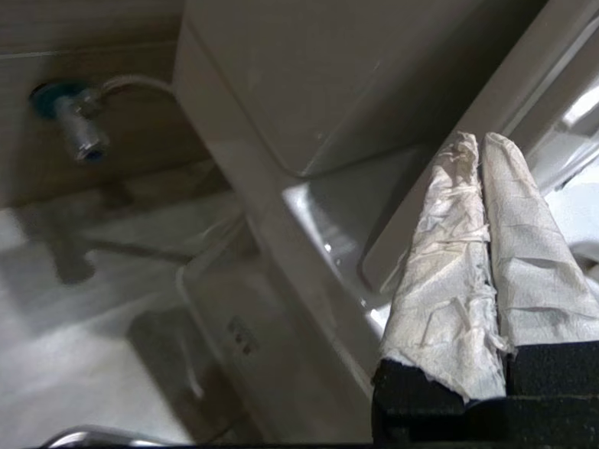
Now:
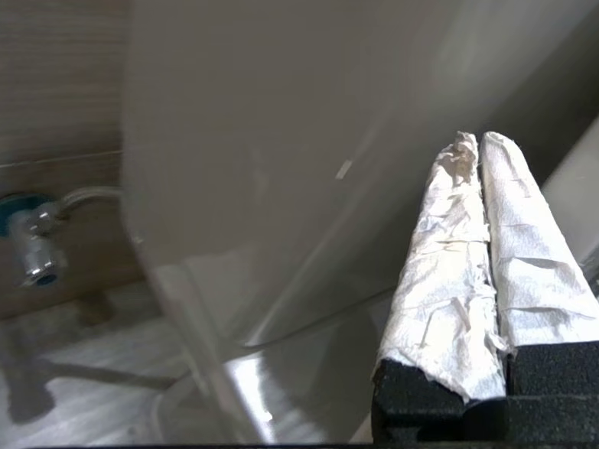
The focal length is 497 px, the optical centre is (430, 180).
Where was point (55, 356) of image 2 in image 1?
[88, 232]
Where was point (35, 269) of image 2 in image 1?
[87, 144]
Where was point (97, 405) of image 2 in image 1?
[131, 273]
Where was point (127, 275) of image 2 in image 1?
[142, 167]
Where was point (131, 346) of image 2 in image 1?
[153, 227]
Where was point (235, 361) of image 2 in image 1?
[289, 189]
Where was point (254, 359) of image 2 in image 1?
[303, 189]
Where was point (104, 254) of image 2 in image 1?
[125, 144]
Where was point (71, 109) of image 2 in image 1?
[110, 1]
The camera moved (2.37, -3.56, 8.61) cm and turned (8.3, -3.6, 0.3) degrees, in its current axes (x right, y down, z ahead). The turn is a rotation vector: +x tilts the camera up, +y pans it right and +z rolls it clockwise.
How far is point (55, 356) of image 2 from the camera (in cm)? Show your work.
In image 1: (88, 232)
Lens distortion: small
Without the rotation = (88, 232) rotated by (-8.3, 3.6, -0.3) degrees = (125, 305)
Parallax in x = 125 - 55 = 70 px
Pixels from centre = 125 - 430 = -305 px
Depth = (focal length · move right - pixels from centre · move ahead) / parallax = (497 · 2.37 - (-305) · 8.61) / 70 = (1177.89 - (-2626.05)) / 70 = 3803.94 / 70 = 54.3 cm
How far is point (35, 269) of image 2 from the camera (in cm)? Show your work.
In image 1: (87, 144)
Lens distortion: too large to triangulate
Estimated depth ≈ 40.2 cm
